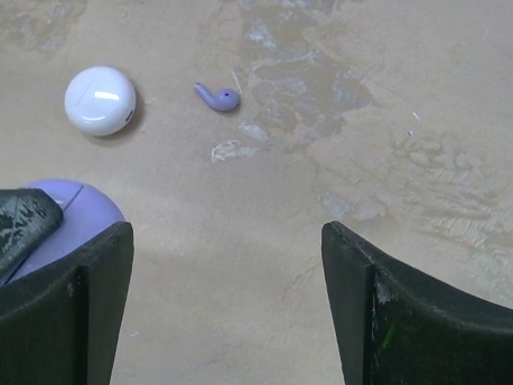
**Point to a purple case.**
(68, 215)

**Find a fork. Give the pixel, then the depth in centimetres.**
Not in frame

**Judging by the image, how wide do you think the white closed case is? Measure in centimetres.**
4.9 centimeters

